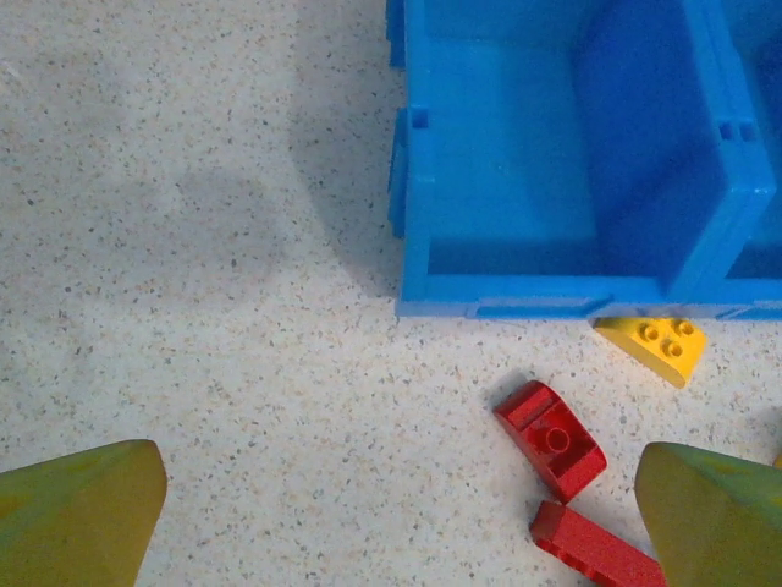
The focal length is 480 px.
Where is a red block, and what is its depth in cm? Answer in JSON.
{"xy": [539, 421], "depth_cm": 26.6}
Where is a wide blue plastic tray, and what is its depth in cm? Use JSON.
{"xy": [584, 164], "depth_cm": 33.6}
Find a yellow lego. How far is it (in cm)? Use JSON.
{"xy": [668, 345], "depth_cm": 27.7}
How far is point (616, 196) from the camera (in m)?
0.303
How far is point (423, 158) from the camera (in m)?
0.203
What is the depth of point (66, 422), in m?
0.262
